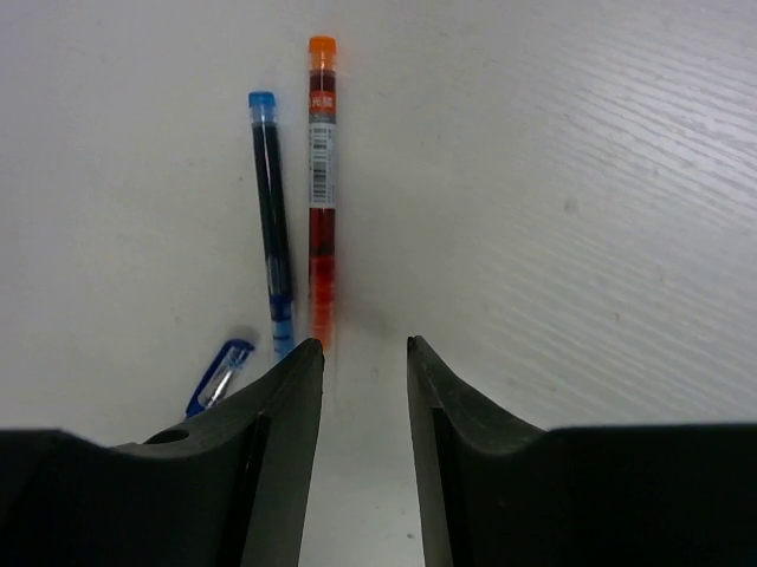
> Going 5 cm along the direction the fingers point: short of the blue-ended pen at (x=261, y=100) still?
Yep.
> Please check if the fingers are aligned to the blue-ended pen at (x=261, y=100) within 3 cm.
Nope.
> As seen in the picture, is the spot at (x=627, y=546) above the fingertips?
Nope.
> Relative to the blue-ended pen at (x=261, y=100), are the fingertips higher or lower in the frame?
Lower.
